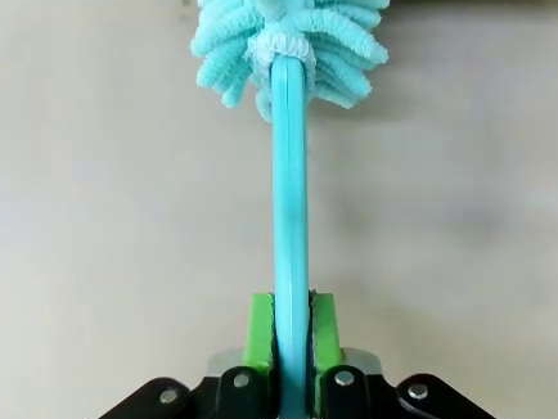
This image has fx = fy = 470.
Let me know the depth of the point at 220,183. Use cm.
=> 24.9 cm
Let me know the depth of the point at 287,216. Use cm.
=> 12.9 cm
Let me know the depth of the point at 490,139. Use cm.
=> 19.6 cm
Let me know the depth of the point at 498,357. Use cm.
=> 18.9 cm
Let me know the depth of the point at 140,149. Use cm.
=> 27.3 cm
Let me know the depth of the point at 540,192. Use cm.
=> 18.6 cm
